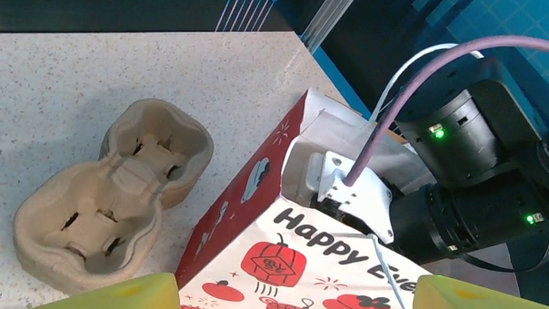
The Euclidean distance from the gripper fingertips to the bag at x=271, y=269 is 0.18m.
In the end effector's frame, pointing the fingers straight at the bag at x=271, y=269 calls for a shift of 0.02m left and 0.12m down.
